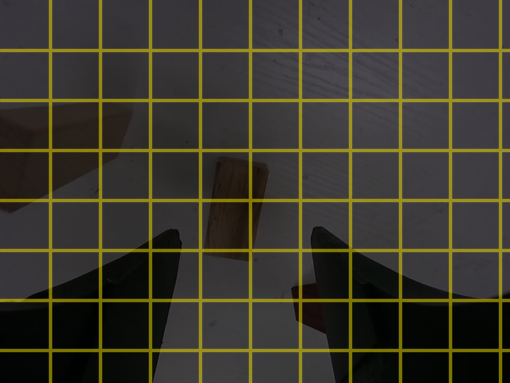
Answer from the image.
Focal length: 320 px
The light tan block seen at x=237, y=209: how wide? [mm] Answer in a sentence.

The breadth of the light tan block seen at x=237, y=209 is about 29 millimeters.

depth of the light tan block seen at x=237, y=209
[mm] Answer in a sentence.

The camera sees the light tan block seen at x=237, y=209 at a depth of 181 millimeters.

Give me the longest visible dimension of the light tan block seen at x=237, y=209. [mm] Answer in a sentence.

The maximum extent of the light tan block seen at x=237, y=209 is roughly 60 millimeters.

